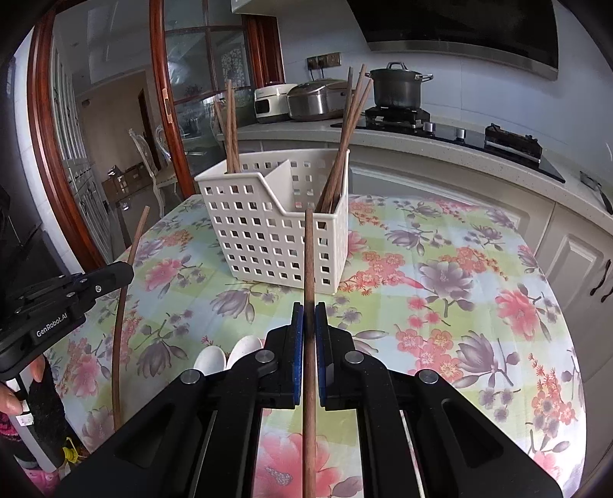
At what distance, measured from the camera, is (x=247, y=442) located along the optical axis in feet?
0.139

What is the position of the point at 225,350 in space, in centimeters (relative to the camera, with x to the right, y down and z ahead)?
(-8.5, 10.7, 22.4)

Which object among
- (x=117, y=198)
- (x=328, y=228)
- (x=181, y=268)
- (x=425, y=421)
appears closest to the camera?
(x=425, y=421)

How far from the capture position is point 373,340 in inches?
8.58

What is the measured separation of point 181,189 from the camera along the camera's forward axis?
50.87 inches

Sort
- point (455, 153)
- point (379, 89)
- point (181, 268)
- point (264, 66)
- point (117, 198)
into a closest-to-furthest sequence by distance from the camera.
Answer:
point (181, 268)
point (455, 153)
point (379, 89)
point (264, 66)
point (117, 198)

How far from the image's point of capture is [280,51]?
4.027 feet

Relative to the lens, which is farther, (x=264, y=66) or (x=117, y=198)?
(x=117, y=198)

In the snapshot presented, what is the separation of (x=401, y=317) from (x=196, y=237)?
0.376 m

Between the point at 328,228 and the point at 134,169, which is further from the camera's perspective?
the point at 134,169

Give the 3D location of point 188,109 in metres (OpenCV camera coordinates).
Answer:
(-0.715, -0.847, 1.127)

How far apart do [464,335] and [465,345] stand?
0.012 metres

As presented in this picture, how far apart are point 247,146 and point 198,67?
720 mm

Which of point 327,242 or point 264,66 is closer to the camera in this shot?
point 327,242

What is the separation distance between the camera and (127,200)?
351.1cm

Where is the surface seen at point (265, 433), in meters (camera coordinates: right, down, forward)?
(-0.034, 0.153, 0.152)

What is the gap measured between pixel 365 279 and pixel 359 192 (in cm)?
56.0

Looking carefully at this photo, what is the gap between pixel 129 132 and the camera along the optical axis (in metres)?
1.811

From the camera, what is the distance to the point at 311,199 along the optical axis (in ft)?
0.948

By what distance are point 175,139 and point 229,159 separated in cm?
119.1

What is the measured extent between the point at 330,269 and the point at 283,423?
159 mm

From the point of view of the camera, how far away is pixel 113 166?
391.9cm

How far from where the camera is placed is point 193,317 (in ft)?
0.863
